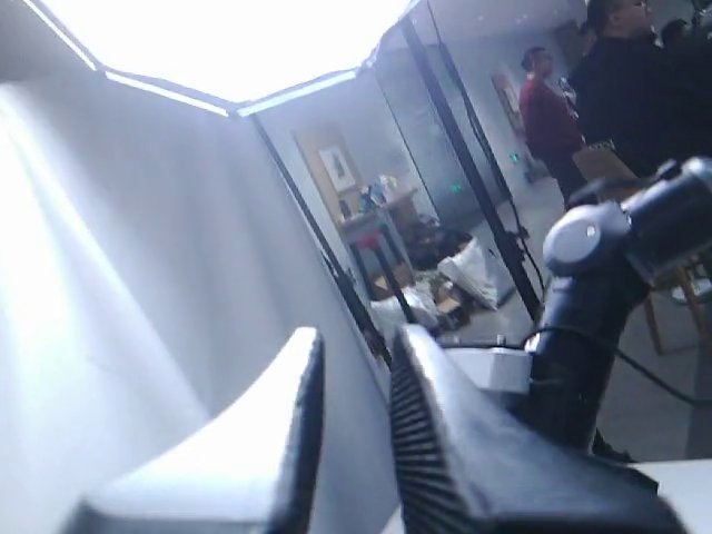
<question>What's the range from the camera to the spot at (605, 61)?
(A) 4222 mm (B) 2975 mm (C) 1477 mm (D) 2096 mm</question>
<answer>D</answer>
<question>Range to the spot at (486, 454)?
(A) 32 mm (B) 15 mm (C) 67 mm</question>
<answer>C</answer>
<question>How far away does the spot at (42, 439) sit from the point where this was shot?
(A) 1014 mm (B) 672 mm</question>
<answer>B</answer>
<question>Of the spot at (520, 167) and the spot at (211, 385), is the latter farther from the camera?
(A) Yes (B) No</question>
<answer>B</answer>
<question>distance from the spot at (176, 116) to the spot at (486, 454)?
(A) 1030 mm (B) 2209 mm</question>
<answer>A</answer>
